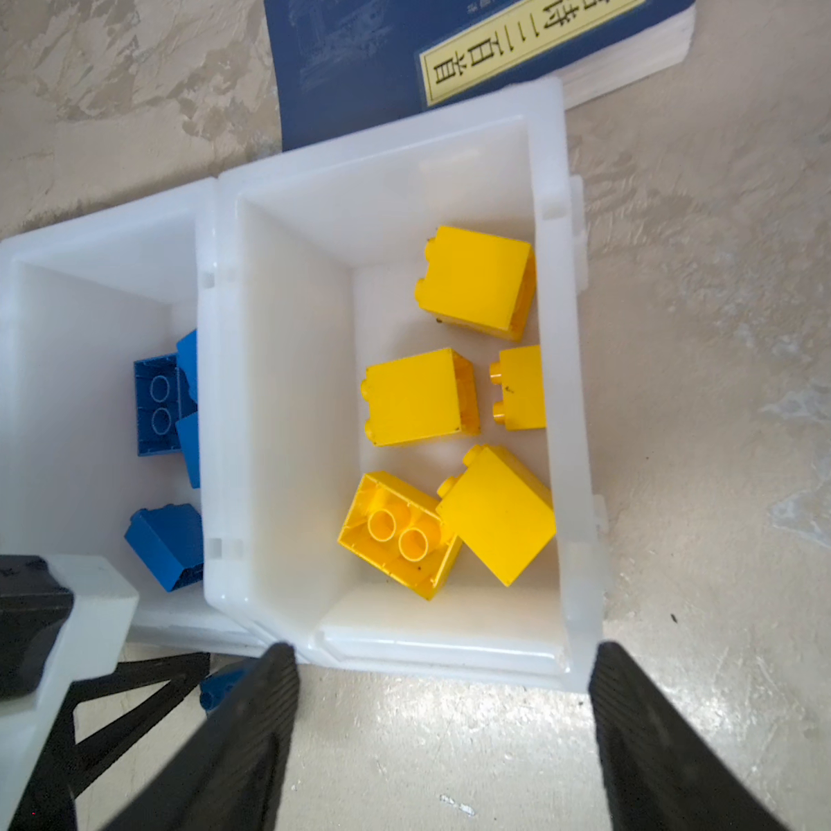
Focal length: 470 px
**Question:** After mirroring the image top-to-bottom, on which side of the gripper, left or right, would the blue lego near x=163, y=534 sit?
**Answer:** left

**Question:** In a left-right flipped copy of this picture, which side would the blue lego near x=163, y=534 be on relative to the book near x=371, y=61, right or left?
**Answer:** right

